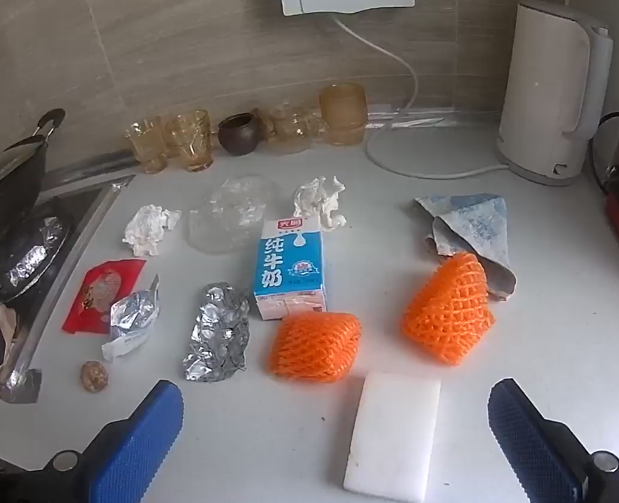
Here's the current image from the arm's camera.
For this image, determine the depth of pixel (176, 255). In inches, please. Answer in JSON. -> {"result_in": 17.9}
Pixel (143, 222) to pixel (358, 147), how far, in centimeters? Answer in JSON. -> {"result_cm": 34.4}
